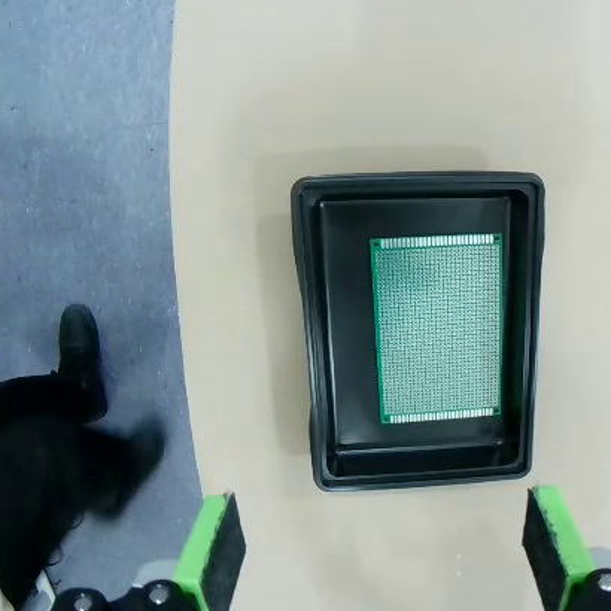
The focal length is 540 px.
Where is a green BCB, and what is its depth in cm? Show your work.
Pixel: (438, 328)
Edge pixels: (436, 236), (445, 419)
Size in pixels = √((445 - 436)² + (419 - 236)²) = 183 px
True size ≈ 11.8 cm
Depth = focal length · true size / size in pixels = 540 · 11.8 / 183 = 34.8 cm
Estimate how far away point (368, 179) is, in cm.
27.1
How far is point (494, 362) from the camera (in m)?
0.34
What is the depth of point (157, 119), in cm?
105.8
